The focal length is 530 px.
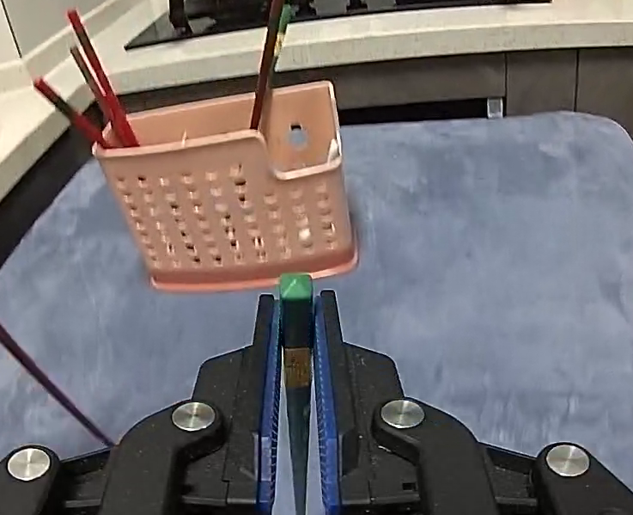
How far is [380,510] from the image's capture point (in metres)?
0.068

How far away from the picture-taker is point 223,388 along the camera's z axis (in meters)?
0.091

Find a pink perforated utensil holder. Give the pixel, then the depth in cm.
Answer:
(228, 205), 39.7 cm

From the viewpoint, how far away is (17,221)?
2.130 ft

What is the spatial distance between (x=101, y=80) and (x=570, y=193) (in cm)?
43.5

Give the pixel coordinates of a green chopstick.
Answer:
(295, 351)

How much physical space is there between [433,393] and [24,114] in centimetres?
72.0

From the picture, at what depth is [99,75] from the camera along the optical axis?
1.275 ft

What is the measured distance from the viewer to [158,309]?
44.8 centimetres

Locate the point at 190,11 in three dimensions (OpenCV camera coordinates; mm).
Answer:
(-250, -480, 950)

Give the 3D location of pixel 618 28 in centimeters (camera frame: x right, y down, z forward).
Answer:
(46.2, -32.5, 65.4)

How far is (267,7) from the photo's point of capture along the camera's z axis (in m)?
0.906

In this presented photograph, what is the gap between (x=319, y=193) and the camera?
0.395 meters

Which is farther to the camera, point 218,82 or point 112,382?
point 218,82

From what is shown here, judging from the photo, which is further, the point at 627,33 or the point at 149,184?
the point at 627,33

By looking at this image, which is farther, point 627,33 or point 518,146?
point 627,33

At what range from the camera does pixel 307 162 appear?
0.439 m

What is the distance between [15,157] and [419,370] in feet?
1.932

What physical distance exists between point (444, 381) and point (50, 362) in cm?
32.2
